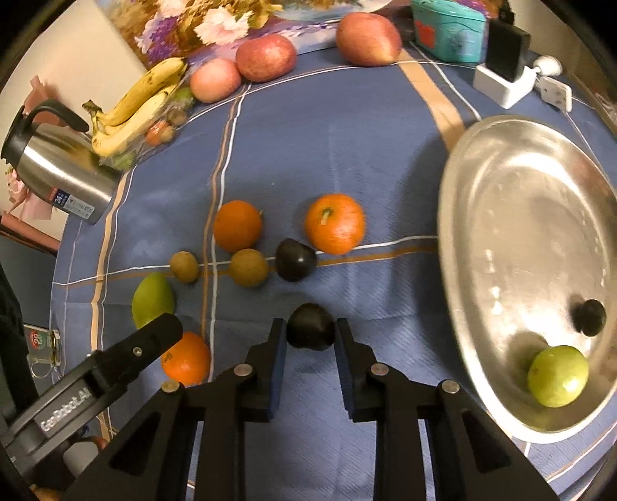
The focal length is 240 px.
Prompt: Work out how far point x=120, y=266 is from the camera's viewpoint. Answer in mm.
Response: About 223 mm

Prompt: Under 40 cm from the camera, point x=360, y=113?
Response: Yes

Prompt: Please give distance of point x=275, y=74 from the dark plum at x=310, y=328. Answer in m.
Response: About 0.289 m

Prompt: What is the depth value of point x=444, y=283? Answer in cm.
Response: About 9.7 cm

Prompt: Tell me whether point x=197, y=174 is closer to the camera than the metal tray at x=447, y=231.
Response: No

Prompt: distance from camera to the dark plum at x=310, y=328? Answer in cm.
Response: About 11.7 cm

